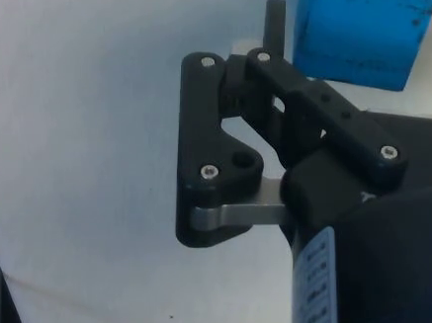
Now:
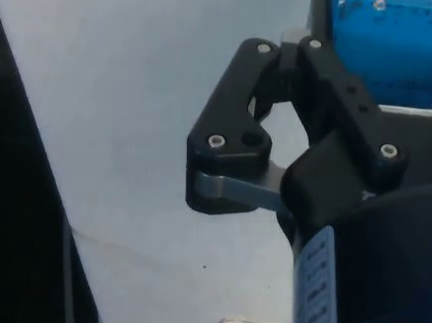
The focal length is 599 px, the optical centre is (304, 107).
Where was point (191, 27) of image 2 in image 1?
[162, 23]
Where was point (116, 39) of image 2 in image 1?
[57, 37]
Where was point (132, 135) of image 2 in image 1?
[81, 163]
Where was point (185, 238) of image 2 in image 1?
[149, 285]
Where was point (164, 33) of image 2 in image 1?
[124, 31]
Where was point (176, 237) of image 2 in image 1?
[138, 284]
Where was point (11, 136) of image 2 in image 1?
out of view
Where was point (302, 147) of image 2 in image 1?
hidden
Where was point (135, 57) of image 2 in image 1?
[85, 63]
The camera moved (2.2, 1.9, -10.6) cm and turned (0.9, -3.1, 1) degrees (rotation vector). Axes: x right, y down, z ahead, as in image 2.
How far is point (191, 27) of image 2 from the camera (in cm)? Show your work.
Match in image 1: (162, 23)
Lens distortion: small
Corrected for the turn = (162, 23) rotated by (-0.9, 3.1, -1) degrees = (195, 36)
Shift in y = 36 − 27 = 9 px, too small to triangulate
Depth ≈ 40.9 cm
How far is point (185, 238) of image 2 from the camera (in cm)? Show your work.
Match in image 1: (149, 285)
Lens distortion: small
Corrected for the turn = (149, 285) rotated by (-0.9, 3.1, -1) degrees = (186, 295)
Shift in y = 295 − 238 = 57 px
Pixels from centre = 295 − 107 = 188 px
Depth = (focal length × move down − pixels from centre × move ahead) ÷ shift = (599 × 1.9 − 188 × (-10.6)) ÷ 57 = (1138.1 − (-1992.8)) ÷ 57 = 3130.9 ÷ 57 = 54.9 cm
